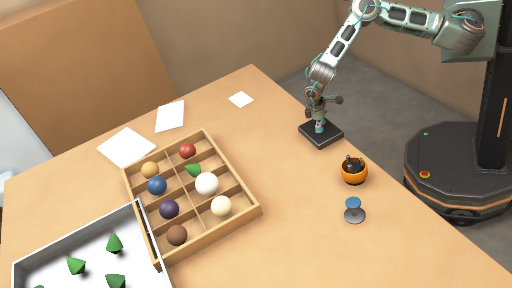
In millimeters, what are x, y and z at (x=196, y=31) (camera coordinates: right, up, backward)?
(-435, 822, -2902)

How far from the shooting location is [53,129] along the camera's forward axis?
2518 millimetres

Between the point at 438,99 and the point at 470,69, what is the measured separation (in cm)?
40.2

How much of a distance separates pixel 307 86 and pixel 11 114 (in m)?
1.95

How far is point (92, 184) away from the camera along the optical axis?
67.01 inches

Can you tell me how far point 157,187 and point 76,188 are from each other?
0.46 m

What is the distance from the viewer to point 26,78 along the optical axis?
7.541 ft

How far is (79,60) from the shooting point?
2.38 metres

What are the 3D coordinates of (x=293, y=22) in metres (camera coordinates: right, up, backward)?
(0.305, 0.987, -3.225)

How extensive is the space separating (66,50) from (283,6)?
64.25 inches

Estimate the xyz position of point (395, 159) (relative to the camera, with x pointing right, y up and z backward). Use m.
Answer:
(0.858, -0.095, -2.441)

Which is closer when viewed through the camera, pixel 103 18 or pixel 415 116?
pixel 103 18

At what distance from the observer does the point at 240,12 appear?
2.98 m

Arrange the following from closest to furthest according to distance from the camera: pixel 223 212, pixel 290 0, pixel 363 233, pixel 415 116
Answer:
pixel 363 233, pixel 223 212, pixel 415 116, pixel 290 0

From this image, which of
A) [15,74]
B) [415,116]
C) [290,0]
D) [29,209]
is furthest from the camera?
[290,0]

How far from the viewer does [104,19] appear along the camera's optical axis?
2.32 m

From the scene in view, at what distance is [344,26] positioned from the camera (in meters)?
1.35

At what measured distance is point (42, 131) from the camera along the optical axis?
2.49 metres

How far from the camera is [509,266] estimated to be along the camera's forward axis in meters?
1.80

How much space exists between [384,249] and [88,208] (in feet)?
3.73

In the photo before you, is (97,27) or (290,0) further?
(290,0)

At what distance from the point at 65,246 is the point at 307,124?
3.340ft

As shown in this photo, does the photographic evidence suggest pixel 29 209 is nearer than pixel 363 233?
No
